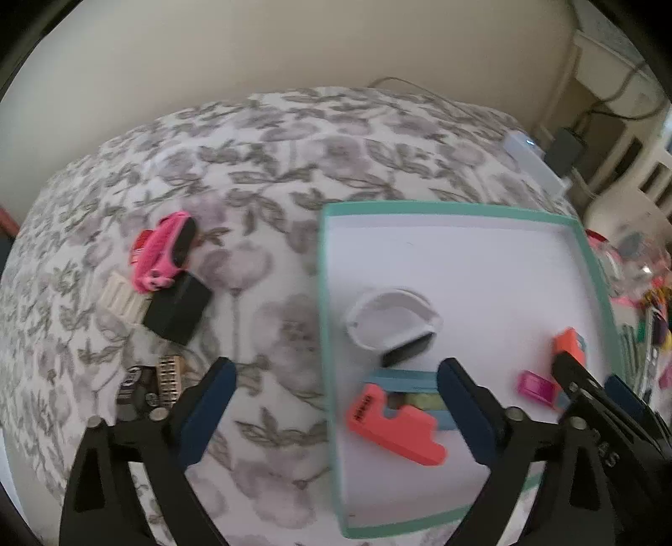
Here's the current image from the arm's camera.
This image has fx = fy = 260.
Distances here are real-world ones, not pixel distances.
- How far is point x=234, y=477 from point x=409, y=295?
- The direct distance between point x=234, y=477 and point x=409, y=295 works out to 17.6 cm.
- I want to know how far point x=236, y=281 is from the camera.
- The distance from the camera to point x=236, y=281 comes out to 19.5 cm.
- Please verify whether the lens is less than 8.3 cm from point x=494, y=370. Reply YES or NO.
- NO
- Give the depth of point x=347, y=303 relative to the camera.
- From the lens, point x=347, y=303 is about 18.3 cm away.
